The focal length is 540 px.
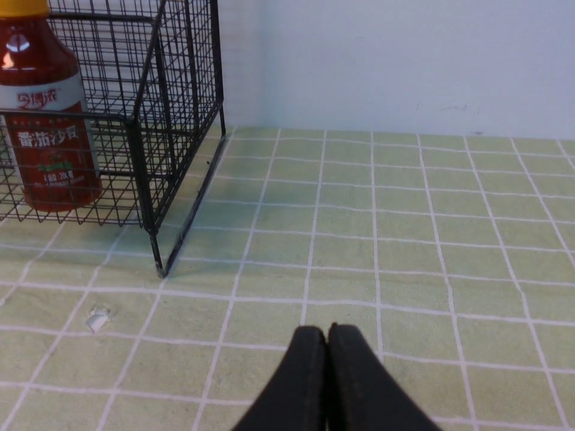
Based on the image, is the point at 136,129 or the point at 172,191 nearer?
the point at 136,129

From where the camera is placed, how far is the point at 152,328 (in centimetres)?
35.3

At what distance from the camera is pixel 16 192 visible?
0.50 metres

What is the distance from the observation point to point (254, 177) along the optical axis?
51.8 cm

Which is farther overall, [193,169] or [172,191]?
[193,169]

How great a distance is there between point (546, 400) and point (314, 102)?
1.249 feet

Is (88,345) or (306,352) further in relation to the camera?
(88,345)

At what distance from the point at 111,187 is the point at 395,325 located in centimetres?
26.9

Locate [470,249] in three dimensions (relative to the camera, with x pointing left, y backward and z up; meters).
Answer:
(-0.144, -0.421, -0.027)

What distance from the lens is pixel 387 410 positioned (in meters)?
0.08

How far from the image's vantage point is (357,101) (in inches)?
22.86

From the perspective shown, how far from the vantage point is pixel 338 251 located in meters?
0.42

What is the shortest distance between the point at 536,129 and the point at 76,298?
1.594 feet

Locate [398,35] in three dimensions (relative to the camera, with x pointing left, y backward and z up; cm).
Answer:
(-11.0, -53.7, 17.8)

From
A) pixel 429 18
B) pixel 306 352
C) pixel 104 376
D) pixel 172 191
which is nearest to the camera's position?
pixel 306 352

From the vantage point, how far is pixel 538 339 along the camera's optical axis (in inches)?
13.50

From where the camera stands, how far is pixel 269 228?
1.464 feet

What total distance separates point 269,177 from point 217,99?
98mm

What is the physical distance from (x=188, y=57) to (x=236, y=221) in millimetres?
146

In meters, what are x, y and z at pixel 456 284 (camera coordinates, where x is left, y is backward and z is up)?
(-0.122, -0.387, -0.050)

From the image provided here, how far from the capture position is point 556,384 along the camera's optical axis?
12.33 inches

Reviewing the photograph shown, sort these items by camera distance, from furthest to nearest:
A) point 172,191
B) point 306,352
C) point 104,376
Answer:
1. point 172,191
2. point 104,376
3. point 306,352

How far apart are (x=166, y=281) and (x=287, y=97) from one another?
0.27 meters
